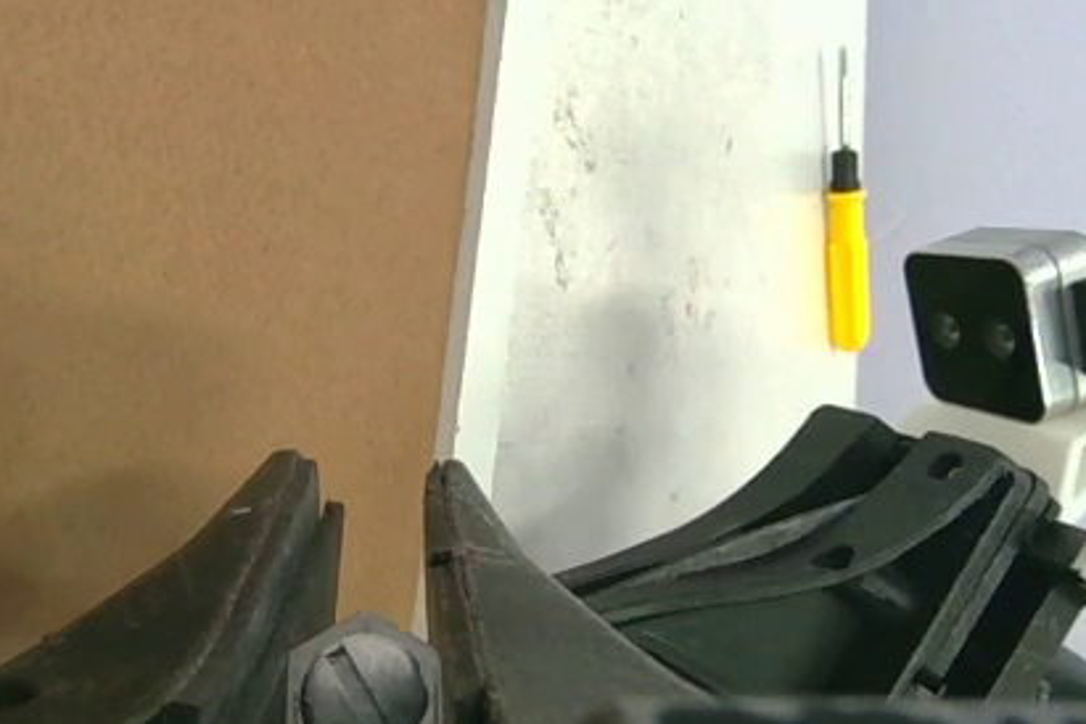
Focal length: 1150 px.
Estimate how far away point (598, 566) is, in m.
0.258
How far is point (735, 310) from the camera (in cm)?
45.1
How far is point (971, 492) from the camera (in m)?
0.233
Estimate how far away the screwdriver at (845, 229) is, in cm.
56.7
